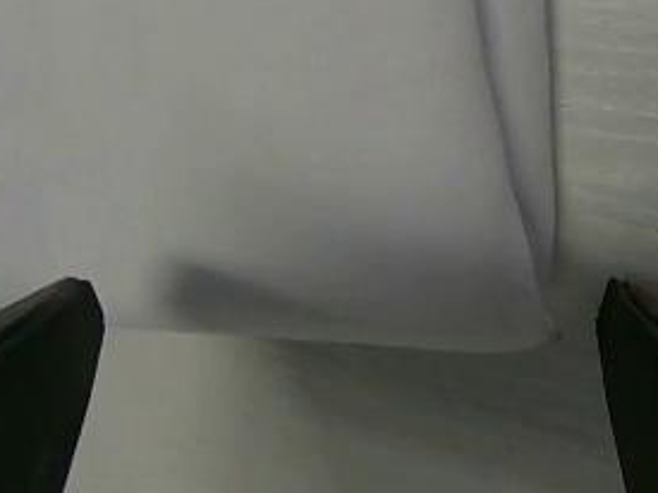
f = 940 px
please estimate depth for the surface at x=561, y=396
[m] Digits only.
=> 0.156
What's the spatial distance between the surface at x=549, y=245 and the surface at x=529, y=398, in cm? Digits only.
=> 2.8
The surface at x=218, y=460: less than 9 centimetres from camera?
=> no
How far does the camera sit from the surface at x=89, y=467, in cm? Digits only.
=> 22.0
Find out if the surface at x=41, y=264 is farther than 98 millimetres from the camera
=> yes
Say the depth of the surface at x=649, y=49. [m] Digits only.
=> 0.133
